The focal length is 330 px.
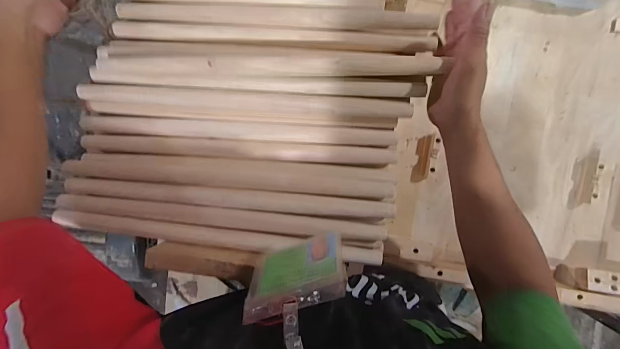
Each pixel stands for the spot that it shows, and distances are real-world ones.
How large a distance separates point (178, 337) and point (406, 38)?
405 mm

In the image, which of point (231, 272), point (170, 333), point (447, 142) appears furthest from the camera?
point (447, 142)

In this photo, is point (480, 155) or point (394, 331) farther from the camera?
point (480, 155)

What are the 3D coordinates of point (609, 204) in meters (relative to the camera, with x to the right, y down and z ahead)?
(0.557, 0.055, 0.602)

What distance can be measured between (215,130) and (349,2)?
0.770 feet

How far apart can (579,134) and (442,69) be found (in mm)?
412

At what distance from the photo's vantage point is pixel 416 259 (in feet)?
1.88

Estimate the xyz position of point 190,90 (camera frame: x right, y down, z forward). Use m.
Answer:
(-0.144, -0.102, 0.399)

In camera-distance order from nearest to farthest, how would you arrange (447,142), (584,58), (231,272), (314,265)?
(314,265) → (231,272) → (447,142) → (584,58)

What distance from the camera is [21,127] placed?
382 millimetres

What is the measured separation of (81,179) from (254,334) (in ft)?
1.04

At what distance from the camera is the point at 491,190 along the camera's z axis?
1.312ft

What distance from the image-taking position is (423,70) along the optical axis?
1.242ft

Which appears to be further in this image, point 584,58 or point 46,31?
point 584,58

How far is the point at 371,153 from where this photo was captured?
0.43 meters

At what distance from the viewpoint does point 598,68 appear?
59.1cm

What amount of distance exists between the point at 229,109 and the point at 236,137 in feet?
0.12

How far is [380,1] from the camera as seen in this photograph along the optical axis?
41.2cm

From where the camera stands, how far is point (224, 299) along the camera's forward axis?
1.074ft

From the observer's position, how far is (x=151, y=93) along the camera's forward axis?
0.41 meters

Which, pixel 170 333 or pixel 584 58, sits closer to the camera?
pixel 170 333

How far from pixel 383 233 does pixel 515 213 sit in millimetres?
161

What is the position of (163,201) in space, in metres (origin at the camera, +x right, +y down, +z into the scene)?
(-0.186, 0.035, 0.421)
